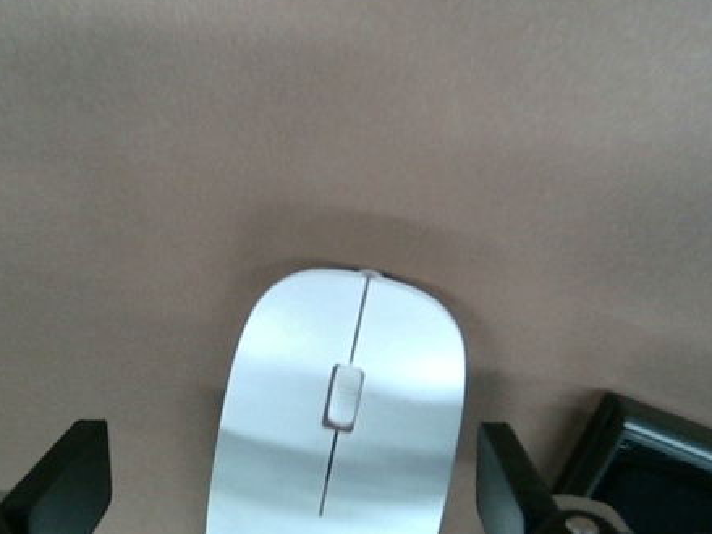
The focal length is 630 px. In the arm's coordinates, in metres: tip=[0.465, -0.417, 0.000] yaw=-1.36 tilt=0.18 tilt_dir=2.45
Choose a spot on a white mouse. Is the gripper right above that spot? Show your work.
White mouse: pixel (339, 440)
Where the gripper would land: (294, 465)
Error right in the image ≈ 0.014 m
Error up in the image ≈ 0.017 m
Image right, in the arm's axes = (cos(yaw), sin(yaw)) = (cos(-1.36), sin(-1.36)) = (0.209, -0.978)
Image up, in the arm's axes = (-sin(yaw), cos(yaw)) = (0.978, 0.209)
Move = error right · image right + error up · image up = 0.014 · (0.209, -0.978) + 0.017 · (0.978, 0.209) = (0.020, -0.010) m
New position = tip + move = (0.465, -0.417) + (0.020, -0.010) = (0.485, -0.427) m
Distance to move = √(0.020² + (-0.010)²) = 0.022 m
Lined up (within 0.02 m)? 0.022 ≥ 0.02, so no
